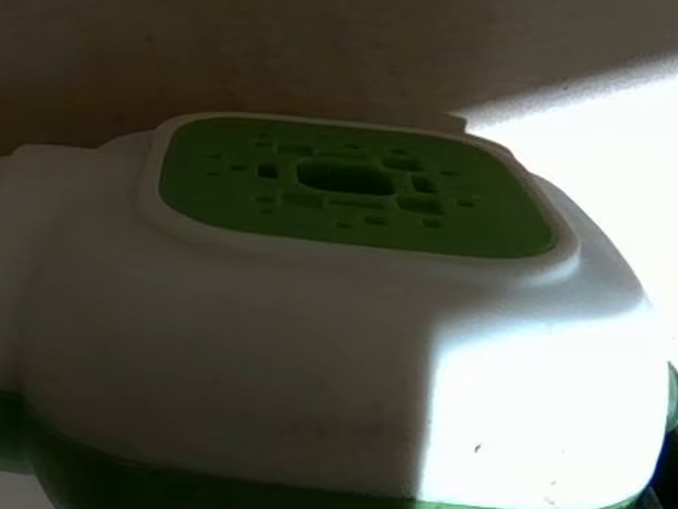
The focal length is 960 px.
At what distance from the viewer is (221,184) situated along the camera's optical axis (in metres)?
0.097

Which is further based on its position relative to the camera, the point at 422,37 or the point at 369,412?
the point at 422,37

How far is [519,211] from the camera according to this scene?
0.103 metres

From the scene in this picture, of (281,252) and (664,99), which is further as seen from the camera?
(664,99)

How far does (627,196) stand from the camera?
0.131 m

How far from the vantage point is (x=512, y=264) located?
0.303 ft

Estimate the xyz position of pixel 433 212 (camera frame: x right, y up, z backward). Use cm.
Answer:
(0.9, 0.4, -10.0)

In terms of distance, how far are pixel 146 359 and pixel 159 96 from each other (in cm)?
4.8

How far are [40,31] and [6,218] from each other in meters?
0.035

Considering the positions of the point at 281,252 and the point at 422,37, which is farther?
the point at 422,37

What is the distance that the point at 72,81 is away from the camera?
118 mm

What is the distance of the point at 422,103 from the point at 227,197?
0.127ft

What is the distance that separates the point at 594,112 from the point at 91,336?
72 mm

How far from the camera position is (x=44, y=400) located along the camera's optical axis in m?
0.084

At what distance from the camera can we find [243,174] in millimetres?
101

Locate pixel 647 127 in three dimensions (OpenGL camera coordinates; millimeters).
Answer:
(36, 15, -129)

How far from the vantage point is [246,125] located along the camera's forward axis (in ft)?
0.375

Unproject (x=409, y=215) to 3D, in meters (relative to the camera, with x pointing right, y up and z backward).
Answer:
(0.006, 0.004, -0.098)

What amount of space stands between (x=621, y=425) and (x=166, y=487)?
0.135 ft

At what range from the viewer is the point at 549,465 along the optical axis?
0.291ft
